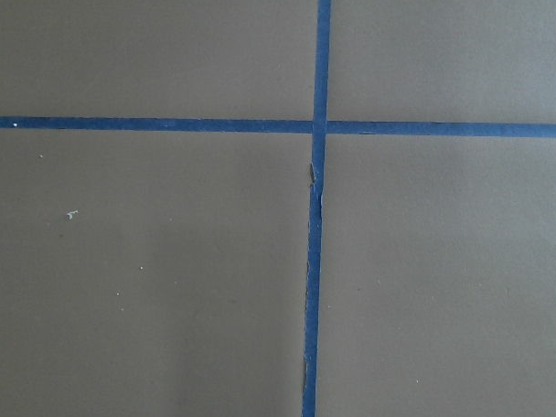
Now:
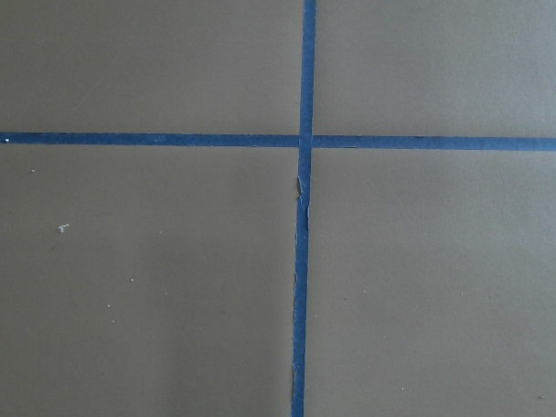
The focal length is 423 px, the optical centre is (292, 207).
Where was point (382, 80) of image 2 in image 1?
[399, 64]
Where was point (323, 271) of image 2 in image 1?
[336, 260]
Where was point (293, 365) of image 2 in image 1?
[304, 356]
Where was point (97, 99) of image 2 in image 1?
[106, 83]
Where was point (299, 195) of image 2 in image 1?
[312, 182]
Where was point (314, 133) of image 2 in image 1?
[328, 118]
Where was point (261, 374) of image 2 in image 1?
[273, 365]
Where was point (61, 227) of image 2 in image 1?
[70, 213]
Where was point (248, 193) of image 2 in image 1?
[260, 180]
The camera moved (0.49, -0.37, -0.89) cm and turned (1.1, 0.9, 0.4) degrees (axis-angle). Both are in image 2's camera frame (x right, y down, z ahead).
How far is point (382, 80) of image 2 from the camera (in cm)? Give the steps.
Match in image 1: (399, 64)
Lens distortion: small
With the camera's turn undone = (399, 64) rotated by (-1.1, -0.9, -0.4) degrees = (390, 73)
Disparity in x = 390 - 382 = 8 px, too small to triangulate
Estimated depth ≈ 33.8 cm
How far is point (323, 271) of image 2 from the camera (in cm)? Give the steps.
Match in image 1: (336, 260)
Lens distortion: small
With the camera's turn undone = (336, 260) rotated by (-1.1, -0.9, -0.4) degrees = (330, 268)
Disparity in x = 330 - 323 = 7 px, too small to triangulate
Estimated depth ≈ 33.8 cm
